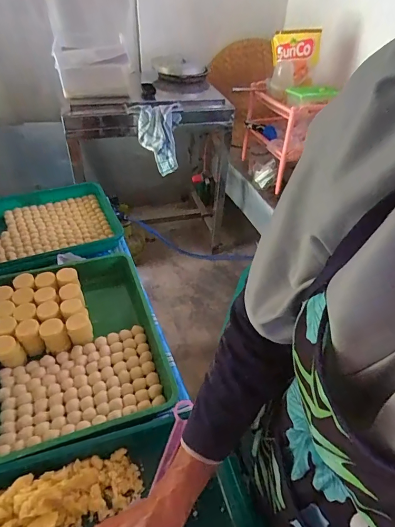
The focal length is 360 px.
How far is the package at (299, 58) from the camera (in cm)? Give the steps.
Edges: (283, 30), (283, 98)
Physical size ≈ 28.3 cm
Apparent size = 98 − 30 = 68 px
Distance from the camera = focal length × physical size ÷ apparent size = 360 × 28.3 ÷ 68 = 149.8 cm
